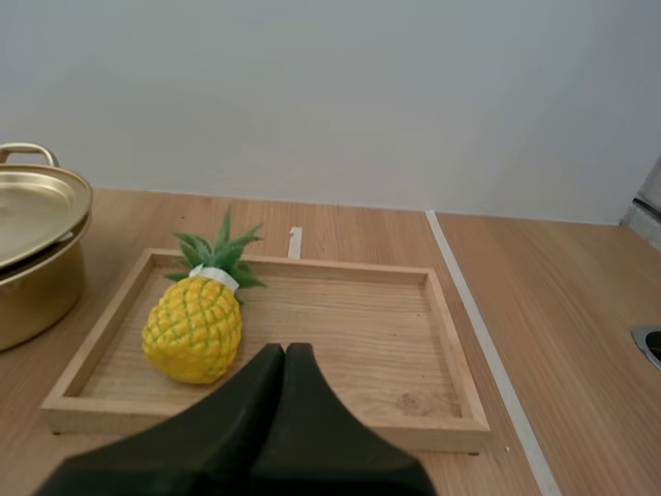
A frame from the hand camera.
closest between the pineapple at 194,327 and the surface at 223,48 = the pineapple at 194,327
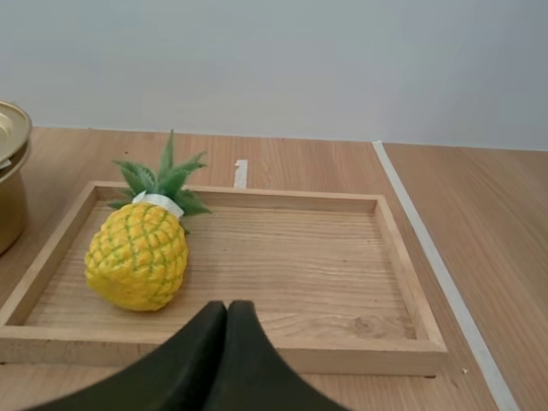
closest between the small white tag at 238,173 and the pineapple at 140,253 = the pineapple
